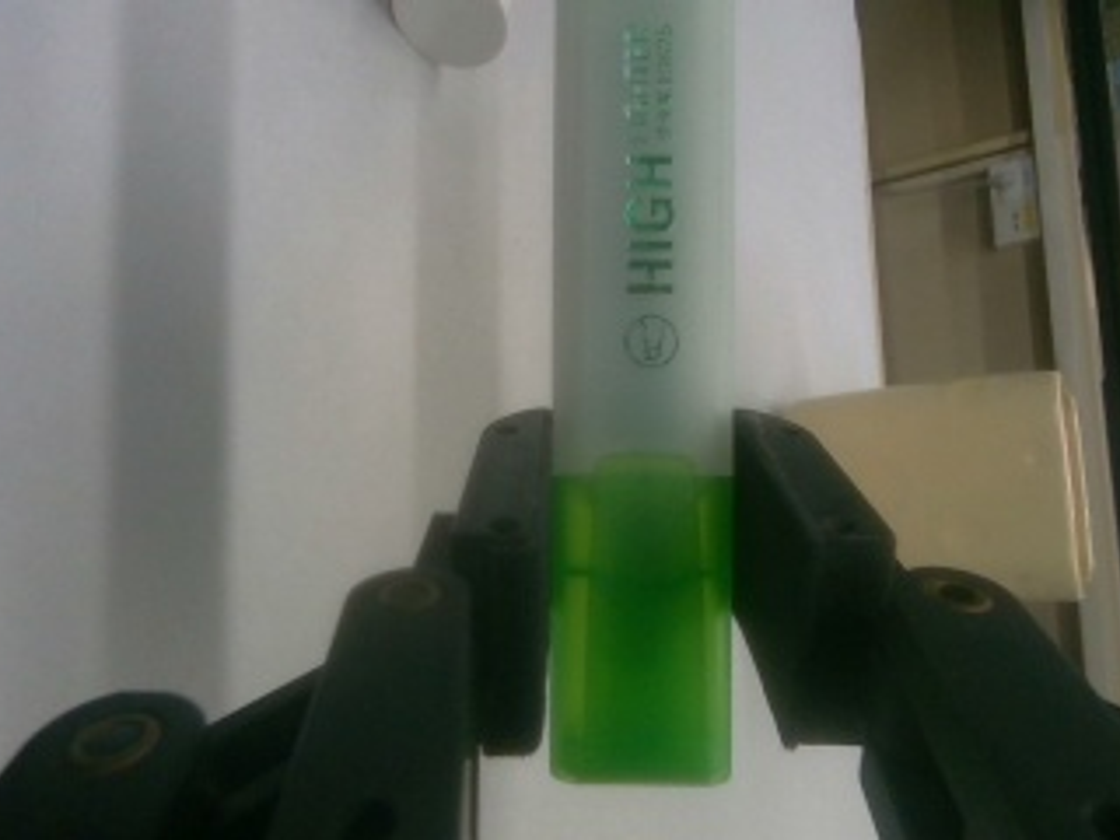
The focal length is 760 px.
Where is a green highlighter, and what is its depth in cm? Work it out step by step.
Pixel: (642, 124)
Opposite edges: (553, 391), (728, 392)
Apparent size = √((728 − 553)² + (392 − 391)²) = 175 px
Real size ≈ 2.0 cm
Depth = focal length × real size / apparent size = 760 × 2.0 / 175 = 8.7 cm
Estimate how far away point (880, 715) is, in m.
0.069
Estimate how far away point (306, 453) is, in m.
0.150
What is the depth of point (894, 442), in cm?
29.5
